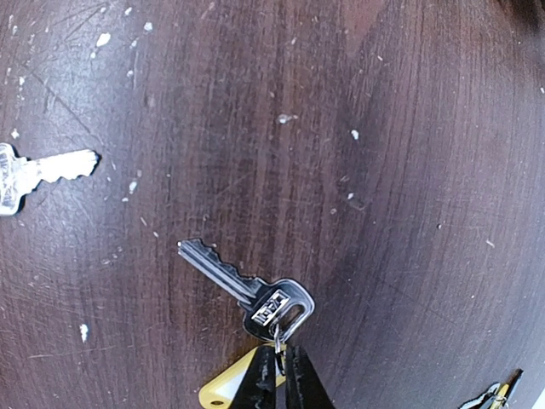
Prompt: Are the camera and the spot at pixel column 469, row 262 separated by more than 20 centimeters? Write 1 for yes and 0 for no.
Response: 0

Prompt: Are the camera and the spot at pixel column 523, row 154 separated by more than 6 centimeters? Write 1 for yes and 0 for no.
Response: 1

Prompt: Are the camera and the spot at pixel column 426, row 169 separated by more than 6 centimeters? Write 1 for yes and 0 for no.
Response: 1

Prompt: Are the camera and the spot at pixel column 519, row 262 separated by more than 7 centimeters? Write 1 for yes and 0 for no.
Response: 1

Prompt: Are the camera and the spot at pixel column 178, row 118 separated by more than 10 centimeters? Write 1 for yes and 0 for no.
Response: 0

